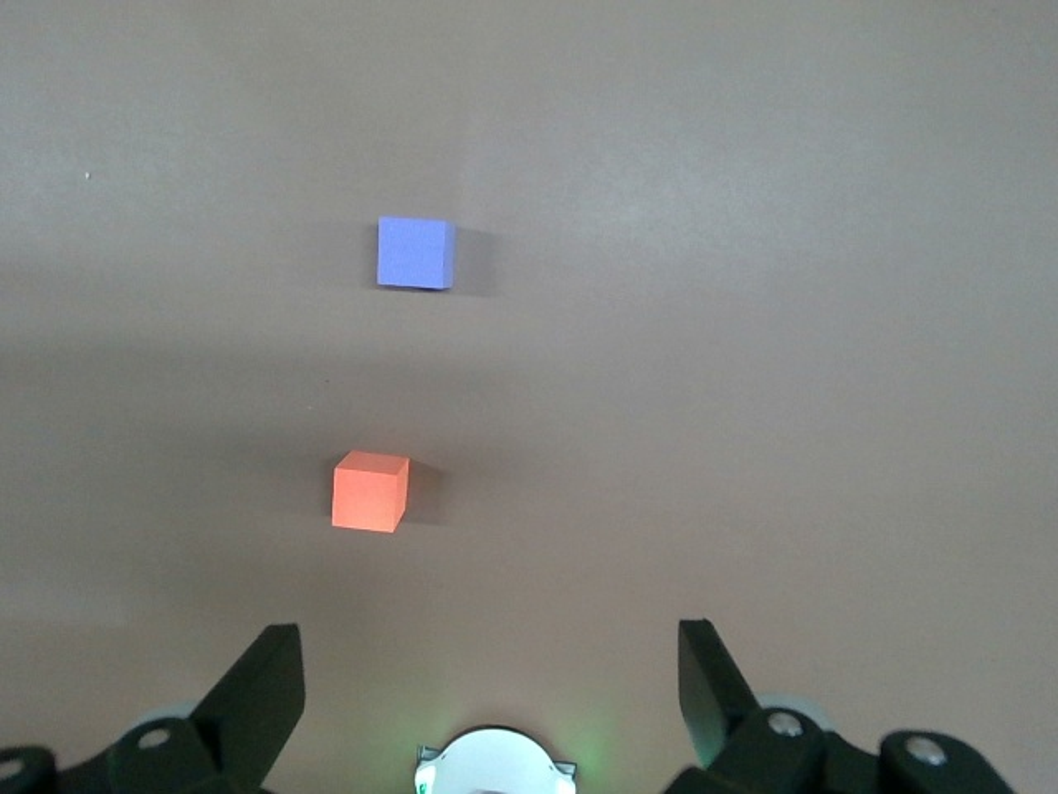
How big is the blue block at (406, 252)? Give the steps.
Physical size ≈ 6.7 cm
Opposite edges: (379, 251), (453, 255)
Size in the image = √((453 − 379)² + (255 − 251)²) = 74 px
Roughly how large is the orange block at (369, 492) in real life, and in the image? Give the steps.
Physical size ≈ 7.6 cm
Opposite edges: (366, 530), (373, 454)
Size in the image = √((373 − 366)² + (530 − 454)²) = 76 px
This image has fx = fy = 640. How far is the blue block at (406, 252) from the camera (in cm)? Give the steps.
Distance = focal length × physical size ÷ size in the image = 640 × 6.7 ÷ 74 = 57.9 cm
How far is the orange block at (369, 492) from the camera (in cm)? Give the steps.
Distance = focal length × physical size ÷ size in the image = 640 × 7.6 ÷ 76 = 64.0 cm
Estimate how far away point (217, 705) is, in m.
0.114
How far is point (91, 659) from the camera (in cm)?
74.8
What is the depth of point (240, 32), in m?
0.598
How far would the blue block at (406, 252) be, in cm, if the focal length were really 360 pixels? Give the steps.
Distance = focal length × physical size ÷ size in the image = 360 × 6.7 ÷ 74 = 32.6 cm
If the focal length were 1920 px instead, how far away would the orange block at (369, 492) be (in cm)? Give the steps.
Distance = focal length × physical size ÷ size in the image = 1920 × 7.6 ÷ 76 = 192.0 cm
